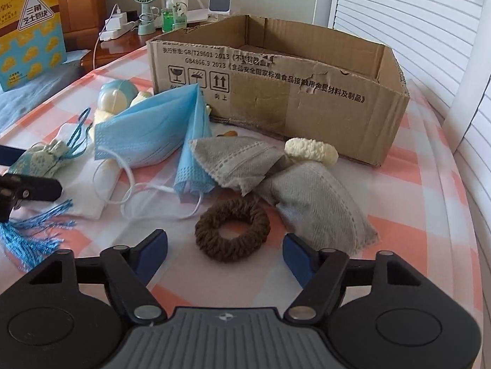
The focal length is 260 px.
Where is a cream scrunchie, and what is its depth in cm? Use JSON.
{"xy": [310, 151], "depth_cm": 18.6}
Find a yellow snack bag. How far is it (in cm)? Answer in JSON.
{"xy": [24, 28], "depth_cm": 48.9}
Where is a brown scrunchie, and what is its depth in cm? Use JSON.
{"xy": [232, 228], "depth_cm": 17.0}
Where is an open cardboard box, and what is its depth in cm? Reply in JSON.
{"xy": [305, 92], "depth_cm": 20.1}
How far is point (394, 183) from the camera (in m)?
0.201
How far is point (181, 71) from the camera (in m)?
0.245
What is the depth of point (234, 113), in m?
0.250
